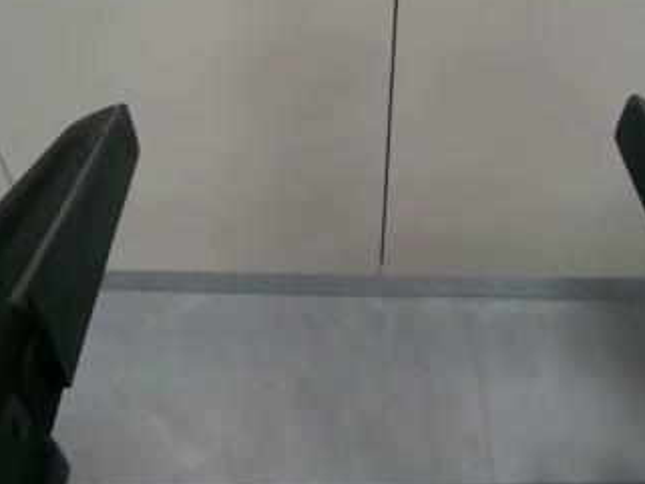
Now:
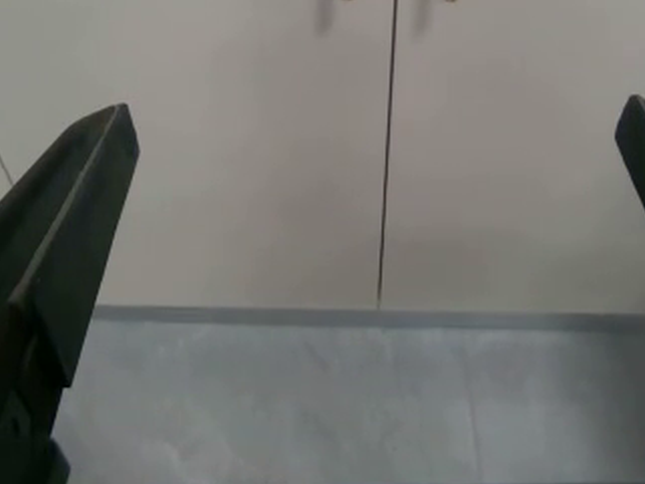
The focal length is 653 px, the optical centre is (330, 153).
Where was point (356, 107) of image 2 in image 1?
[358, 42]
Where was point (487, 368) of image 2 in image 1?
[494, 338]
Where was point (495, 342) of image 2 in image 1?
[502, 312]
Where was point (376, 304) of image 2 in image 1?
[378, 268]
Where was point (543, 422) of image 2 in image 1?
[554, 394]
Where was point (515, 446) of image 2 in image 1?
[525, 419]
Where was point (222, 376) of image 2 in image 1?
[215, 346]
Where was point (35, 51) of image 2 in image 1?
out of view
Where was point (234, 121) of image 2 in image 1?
[226, 58]
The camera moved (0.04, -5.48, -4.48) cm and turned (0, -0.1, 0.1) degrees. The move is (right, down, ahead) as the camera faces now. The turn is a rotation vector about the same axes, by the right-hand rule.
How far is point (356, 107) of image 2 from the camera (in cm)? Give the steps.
In image 1: (358, 42)
Lens distortion: small
Without the rotation = (358, 42) rotated by (0, 0.1, -0.1) degrees = (359, 42)
Disparity in y = 42 - 107 = -65 px
Pixels from centre = 42 - 153 = -111 px
Depth = (focal length * move down - pixels from centre * move ahead) / disparity = (653 * (-5.48) - (-111) * (-4.48)) / (-65) = (-3578.44 - 497.28) / (-65) = -4075.72 / (-65) = 62.7 cm
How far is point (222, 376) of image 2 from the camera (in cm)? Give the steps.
In image 1: (215, 346)
Lens distortion: small
Without the rotation = (215, 346) rotated by (0, 0.1, -0.1) degrees = (217, 346)
Disparity in y = 346 - 376 = -30 px
Pixels from centre = 346 - 153 = 193 px
Depth = (focal length * move down - pixels from centre * move ahead) / disparity = (653 * (-5.48) - 193 * (-4.48)) / (-30) = (-3578.44 - (-864.64)) / (-30) = -2713.8 / (-30) = 90.5 cm
